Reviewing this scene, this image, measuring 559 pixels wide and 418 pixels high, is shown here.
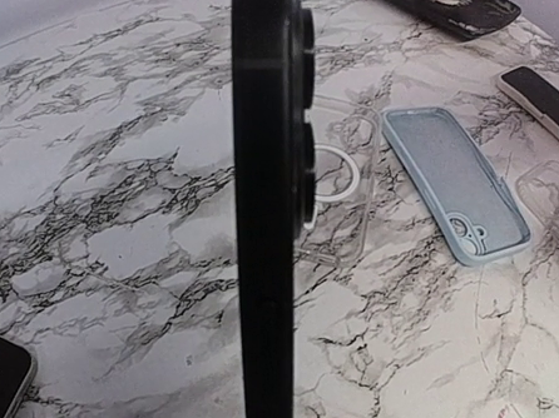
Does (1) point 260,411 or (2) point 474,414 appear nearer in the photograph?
(1) point 260,411

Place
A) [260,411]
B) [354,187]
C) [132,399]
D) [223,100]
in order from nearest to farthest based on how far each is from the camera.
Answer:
[260,411]
[132,399]
[354,187]
[223,100]

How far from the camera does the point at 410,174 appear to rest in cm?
31.9

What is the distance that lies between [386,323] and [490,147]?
0.21 m

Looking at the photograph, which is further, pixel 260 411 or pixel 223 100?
pixel 223 100

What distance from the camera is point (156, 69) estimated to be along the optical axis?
0.38 meters

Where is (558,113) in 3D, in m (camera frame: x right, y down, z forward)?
(0.299, -0.105, 0.380)

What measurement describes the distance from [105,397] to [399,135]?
0.960ft

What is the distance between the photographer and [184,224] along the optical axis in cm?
27.5

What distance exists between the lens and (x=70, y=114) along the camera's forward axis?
332 mm

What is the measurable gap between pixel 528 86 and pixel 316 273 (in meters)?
0.34

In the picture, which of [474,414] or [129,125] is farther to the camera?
[129,125]

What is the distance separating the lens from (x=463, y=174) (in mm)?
324

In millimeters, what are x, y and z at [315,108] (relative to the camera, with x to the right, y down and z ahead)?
(31, -86, 355)

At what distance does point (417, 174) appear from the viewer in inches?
12.27

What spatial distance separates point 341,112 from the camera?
13.98 inches

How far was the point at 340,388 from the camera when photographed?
0.22 meters

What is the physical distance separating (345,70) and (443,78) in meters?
0.11

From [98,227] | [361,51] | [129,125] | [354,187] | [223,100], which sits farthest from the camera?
[361,51]

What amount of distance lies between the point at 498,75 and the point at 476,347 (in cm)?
33.1

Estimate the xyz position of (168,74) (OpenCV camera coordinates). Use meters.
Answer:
(-0.102, -0.125, 0.370)

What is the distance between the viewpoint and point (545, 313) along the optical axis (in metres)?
0.26

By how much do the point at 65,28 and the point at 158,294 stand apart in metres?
0.36
